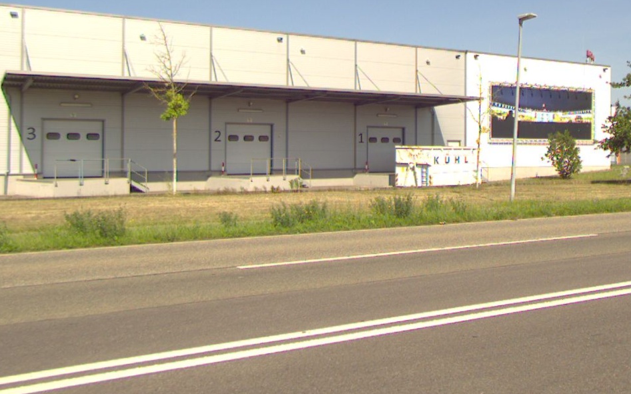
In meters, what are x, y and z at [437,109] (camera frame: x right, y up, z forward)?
(8.82, 6.07, 46.55)

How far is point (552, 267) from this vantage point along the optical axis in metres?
7.53

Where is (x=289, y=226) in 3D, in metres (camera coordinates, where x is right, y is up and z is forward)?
(-0.47, -0.50, 12.10)

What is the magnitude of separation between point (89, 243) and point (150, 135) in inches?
1097

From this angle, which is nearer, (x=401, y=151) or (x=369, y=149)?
(x=401, y=151)

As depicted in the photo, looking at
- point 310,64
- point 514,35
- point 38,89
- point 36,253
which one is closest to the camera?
point 36,253

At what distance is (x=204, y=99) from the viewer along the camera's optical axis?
3861cm

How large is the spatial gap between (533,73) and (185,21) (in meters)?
28.1

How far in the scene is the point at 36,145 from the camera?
34575 millimetres

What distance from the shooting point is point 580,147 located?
177 feet

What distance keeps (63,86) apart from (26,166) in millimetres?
4376

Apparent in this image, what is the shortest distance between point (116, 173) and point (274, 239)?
26247 mm

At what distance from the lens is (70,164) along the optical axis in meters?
35.6

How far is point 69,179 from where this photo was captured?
32.6 m

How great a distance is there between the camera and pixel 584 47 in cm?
5383

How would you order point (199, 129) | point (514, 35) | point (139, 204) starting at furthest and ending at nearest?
point (199, 129), point (514, 35), point (139, 204)

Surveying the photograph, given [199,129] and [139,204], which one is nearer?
[139,204]

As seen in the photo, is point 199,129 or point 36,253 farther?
point 199,129

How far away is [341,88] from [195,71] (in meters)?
8.60

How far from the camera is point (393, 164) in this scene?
1571 inches

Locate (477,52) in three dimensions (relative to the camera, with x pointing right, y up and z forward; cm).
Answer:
(1217, 1037, 4791)

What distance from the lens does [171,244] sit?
10.1 metres

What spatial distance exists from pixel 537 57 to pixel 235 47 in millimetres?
25588
